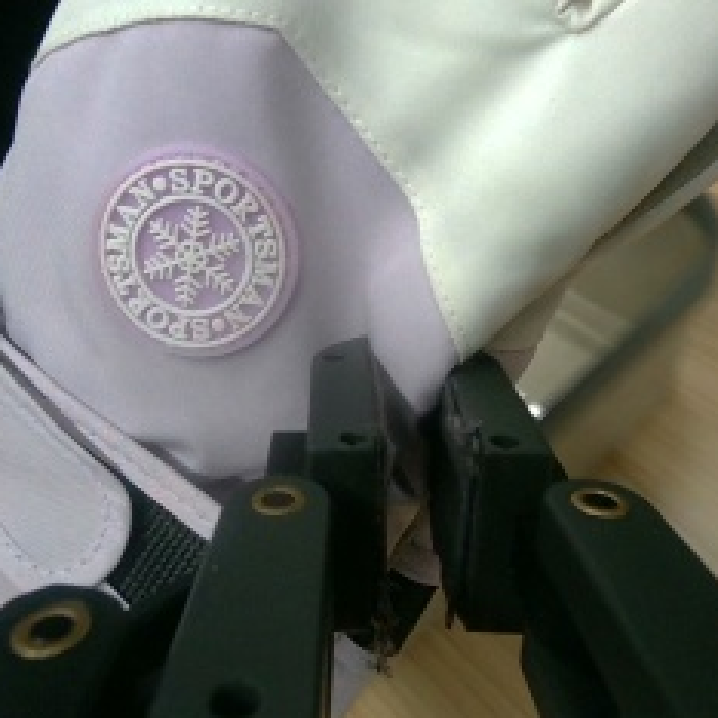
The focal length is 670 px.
**Question:** camera to the round snowflake badge distance pls
[A] 24 mm [B] 95 mm [C] 47 mm
**Answer:** B

**Question:** What's the grasp width for the round snowflake badge?
[A] 14 mm [B] 28 mm [C] 3 mm [D] 7 mm
**Answer:** B

**Question:** Between the round snowflake badge at (197,253) and the glove at (305,176), what's the distance?
**Answer:** 19 mm

